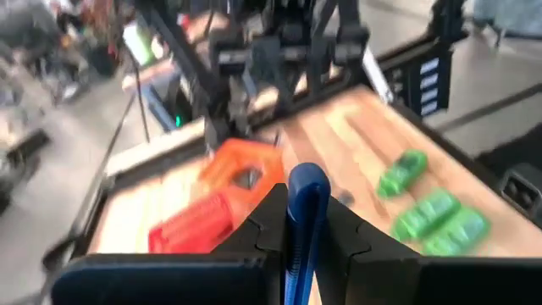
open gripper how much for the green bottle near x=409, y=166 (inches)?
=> 1.7
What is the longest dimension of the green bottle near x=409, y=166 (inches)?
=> 4.2
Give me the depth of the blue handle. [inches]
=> 3.0
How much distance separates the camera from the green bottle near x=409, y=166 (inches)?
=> 18.2
